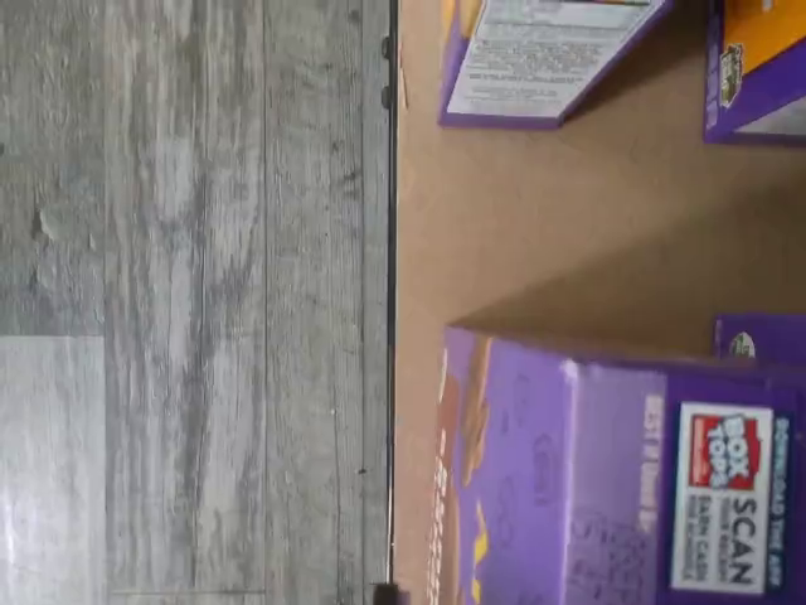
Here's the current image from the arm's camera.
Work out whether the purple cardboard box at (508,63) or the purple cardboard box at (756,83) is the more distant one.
The purple cardboard box at (756,83).
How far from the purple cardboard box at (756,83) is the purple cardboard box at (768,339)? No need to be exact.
About 3in.
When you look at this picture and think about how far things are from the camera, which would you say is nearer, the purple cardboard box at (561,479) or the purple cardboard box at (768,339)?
The purple cardboard box at (561,479).
